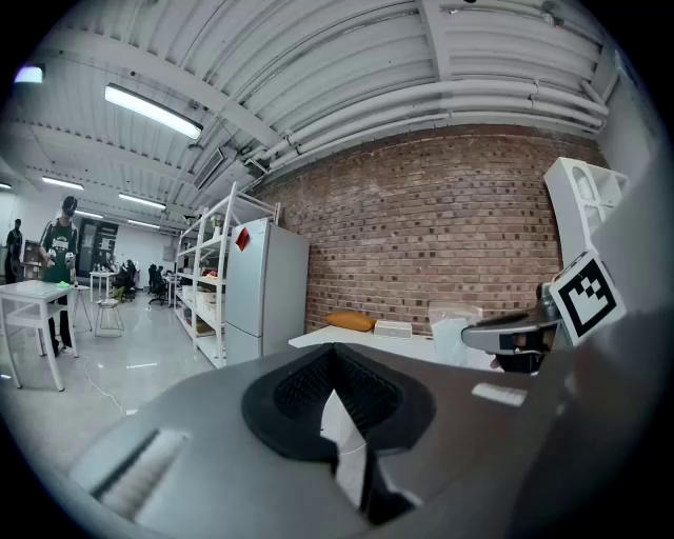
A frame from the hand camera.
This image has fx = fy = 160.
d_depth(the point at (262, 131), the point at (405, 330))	53 cm
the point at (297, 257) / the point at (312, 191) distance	85 cm
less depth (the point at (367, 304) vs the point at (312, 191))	The point at (367, 304)
